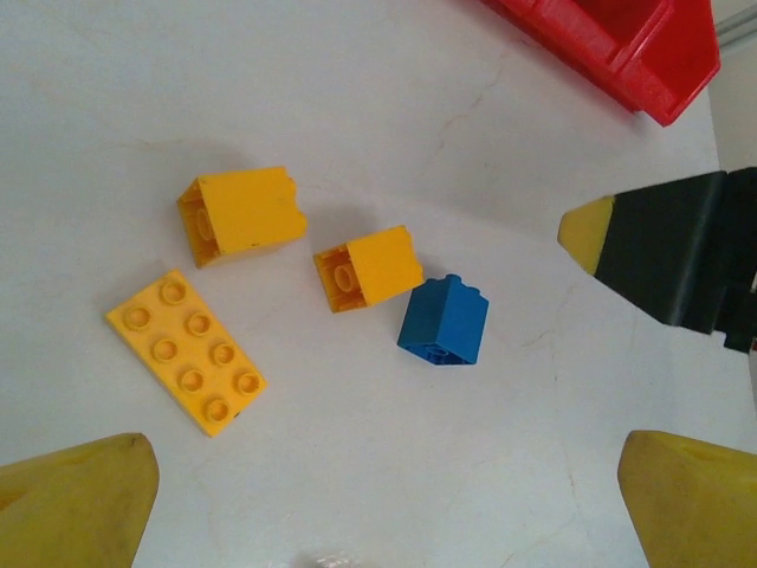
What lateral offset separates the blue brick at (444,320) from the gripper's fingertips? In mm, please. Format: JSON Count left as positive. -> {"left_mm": -31}
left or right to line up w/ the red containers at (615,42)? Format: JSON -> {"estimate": "right"}
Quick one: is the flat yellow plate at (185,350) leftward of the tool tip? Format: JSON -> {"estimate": true}
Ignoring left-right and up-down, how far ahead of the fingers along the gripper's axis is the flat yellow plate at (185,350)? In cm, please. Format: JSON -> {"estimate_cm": 8.4}
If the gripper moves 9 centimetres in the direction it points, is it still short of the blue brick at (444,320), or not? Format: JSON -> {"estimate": true}
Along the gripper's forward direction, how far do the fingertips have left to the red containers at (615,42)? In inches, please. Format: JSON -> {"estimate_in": 14.8}
